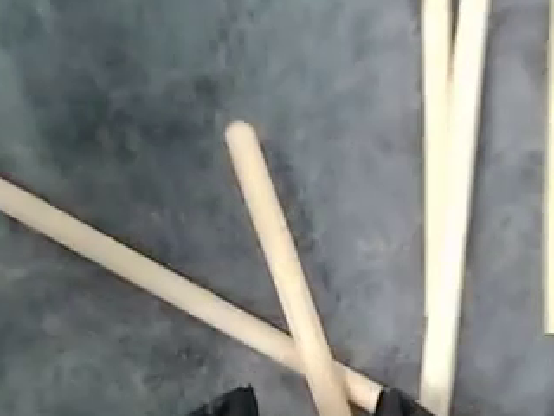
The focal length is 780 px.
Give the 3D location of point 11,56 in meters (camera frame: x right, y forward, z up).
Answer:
(-0.052, 0.159, 0.029)

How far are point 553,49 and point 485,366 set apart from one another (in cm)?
6.5

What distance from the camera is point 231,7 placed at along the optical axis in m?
0.160

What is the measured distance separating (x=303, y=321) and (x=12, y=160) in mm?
65

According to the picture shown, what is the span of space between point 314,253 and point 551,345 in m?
0.051

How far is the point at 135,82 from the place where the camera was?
158 millimetres

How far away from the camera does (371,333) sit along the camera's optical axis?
0.155m

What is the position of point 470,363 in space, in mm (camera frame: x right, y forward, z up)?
(39, 155, -31)

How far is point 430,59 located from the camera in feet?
0.522

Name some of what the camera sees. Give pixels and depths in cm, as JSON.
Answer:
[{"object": "crossed chopsticks", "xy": [284, 264], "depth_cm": 15.2}]

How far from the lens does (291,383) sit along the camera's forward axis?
0.153 m

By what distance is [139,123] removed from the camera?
0.158 m

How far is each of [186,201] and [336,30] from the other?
0.045 meters

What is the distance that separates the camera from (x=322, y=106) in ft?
0.522

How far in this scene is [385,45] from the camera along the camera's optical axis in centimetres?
16.1
